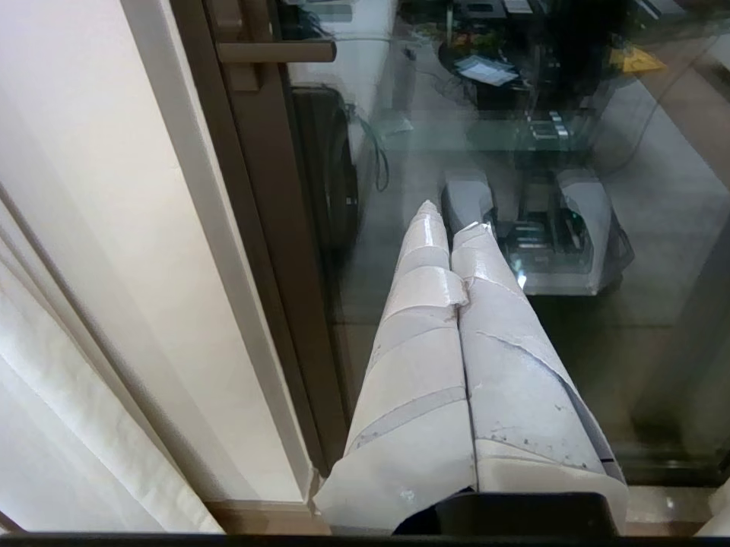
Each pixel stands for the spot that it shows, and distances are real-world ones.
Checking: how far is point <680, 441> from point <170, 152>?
1.175 m.

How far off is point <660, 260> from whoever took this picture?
0.670 m.

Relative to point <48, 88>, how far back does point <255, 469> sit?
0.539 m.

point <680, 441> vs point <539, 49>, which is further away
Point <680, 441>.

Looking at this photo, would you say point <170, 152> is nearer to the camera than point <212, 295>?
Yes.

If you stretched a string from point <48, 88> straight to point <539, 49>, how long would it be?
0.469 m.

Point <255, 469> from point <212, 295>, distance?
0.516 m.

